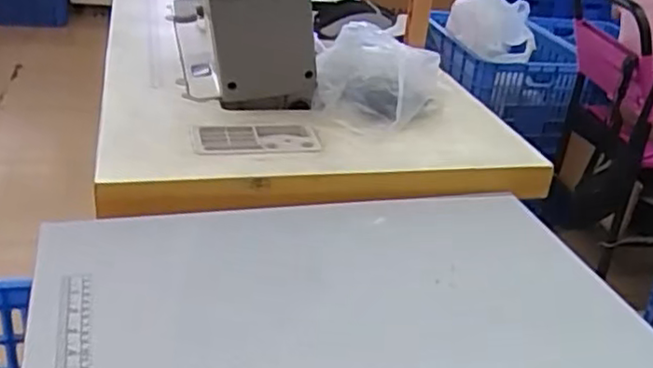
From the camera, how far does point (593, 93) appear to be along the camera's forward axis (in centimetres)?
210.8

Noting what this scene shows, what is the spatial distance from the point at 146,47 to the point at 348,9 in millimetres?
425

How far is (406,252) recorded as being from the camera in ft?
2.246

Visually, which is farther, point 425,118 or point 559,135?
point 559,135

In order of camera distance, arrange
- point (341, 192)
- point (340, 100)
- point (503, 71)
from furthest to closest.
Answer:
point (503, 71) > point (340, 100) > point (341, 192)

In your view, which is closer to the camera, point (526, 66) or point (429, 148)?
point (429, 148)

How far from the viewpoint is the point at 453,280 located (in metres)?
0.669

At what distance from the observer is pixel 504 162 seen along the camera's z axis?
840 millimetres

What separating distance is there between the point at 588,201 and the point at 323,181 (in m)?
1.273

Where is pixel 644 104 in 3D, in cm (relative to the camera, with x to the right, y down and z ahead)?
(83.2, -20.9, 170.0)

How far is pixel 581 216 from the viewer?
5.902 ft

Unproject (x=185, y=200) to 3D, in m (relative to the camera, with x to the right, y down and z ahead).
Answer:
(-0.156, 0.018, 0.752)

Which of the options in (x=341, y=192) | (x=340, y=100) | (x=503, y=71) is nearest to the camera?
(x=341, y=192)

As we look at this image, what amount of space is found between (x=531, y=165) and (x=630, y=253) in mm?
1159

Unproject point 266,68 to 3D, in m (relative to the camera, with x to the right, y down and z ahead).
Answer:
(-0.082, -0.159, 0.924)

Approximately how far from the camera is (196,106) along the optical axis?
0.894m

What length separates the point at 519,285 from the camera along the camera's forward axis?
26.96 inches

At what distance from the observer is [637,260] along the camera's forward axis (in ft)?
5.976

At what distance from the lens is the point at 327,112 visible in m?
0.920

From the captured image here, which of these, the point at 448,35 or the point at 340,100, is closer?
the point at 340,100

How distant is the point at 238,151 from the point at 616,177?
1261 mm

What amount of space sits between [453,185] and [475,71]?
1.350 metres

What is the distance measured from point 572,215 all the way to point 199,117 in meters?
1.276
